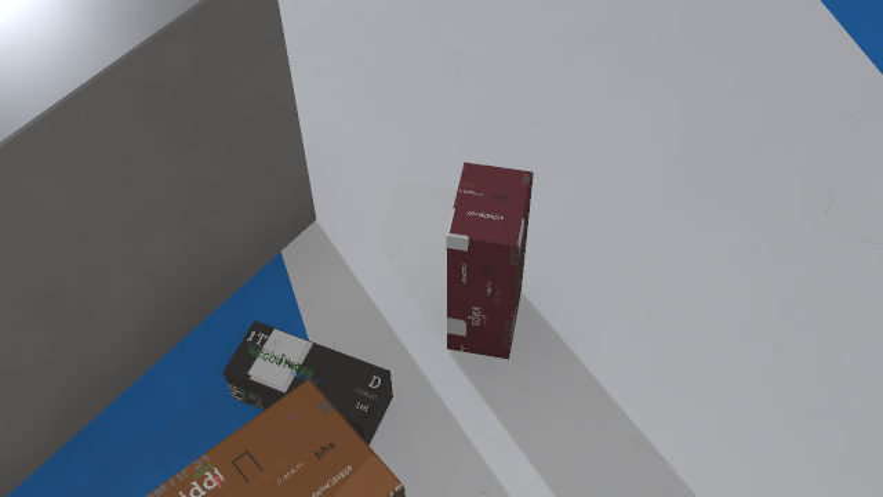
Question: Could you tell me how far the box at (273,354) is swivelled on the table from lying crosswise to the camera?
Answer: 23°

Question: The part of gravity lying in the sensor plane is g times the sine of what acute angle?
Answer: 35°

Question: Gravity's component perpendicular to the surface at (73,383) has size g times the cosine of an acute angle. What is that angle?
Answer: 90°

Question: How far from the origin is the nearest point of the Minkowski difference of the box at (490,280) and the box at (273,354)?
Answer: 30 millimeters

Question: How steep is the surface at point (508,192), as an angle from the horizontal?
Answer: 0°

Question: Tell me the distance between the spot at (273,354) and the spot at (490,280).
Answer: 89 millimeters

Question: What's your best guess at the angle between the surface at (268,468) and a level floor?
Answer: 0°

